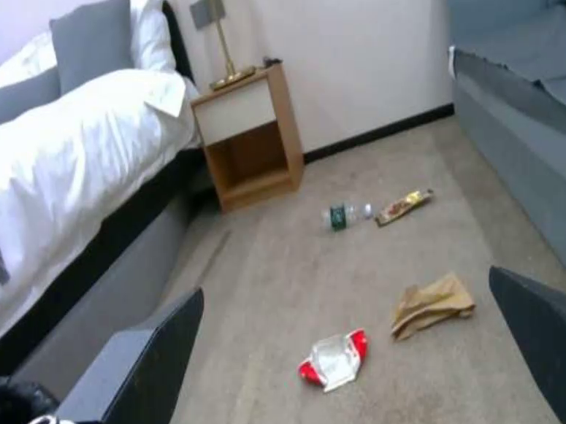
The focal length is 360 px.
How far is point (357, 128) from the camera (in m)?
1.96
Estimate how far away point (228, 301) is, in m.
1.18
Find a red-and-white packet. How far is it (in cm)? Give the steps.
Position in the image: (333, 360)
Opposite edges: (299, 374), (366, 352)
Size in pixels = √((366 − 299)² + (374 − 352)²) = 71 px
Physical size ≈ 15.5 cm
Distance = focal length × physical size / size in pixels = 360 × 15.5 / 71 = 78.6 cm
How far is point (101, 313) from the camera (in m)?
1.06
